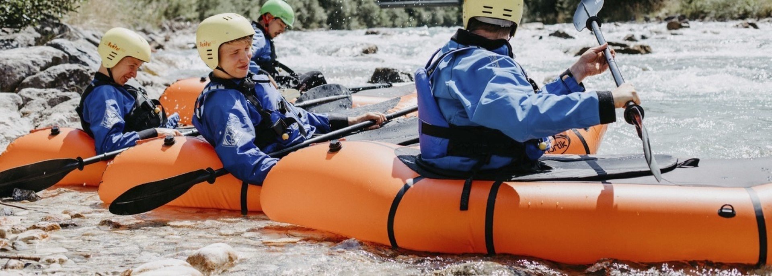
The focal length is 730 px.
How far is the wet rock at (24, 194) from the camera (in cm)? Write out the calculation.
Endpoints: (12, 194), (40, 198)
Actual span ≈ 17.3 cm
Span in the image = √((40 - 12)² + (198 - 194)²) = 28 px
Depth = focal length · actual span / span in the image = 730 · 17.3 / 28 = 451.0 cm
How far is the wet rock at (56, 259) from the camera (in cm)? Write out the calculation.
Endpoints: (40, 259), (68, 259)
Actual span ≈ 11.0 cm
Span in the image = 68 - 40 = 28 px
Depth = focal length · actual span / span in the image = 730 · 11.0 / 28 = 286.8 cm
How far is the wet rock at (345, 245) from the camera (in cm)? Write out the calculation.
Endpoints: (332, 247), (361, 246)
Actual span ≈ 12.7 cm
Span in the image = √((361 - 332)² + (247 - 246)²) = 29 px
Depth = focal length · actual span / span in the image = 730 · 12.7 / 29 = 319.7 cm
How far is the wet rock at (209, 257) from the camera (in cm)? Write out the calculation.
Endpoints: (193, 267), (233, 248)
Actual span ≈ 17.2 cm
Span in the image = √((233 - 193)² + (267 - 248)²) = 44 px
Depth = focal length · actual span / span in the image = 730 · 17.2 / 44 = 285.4 cm
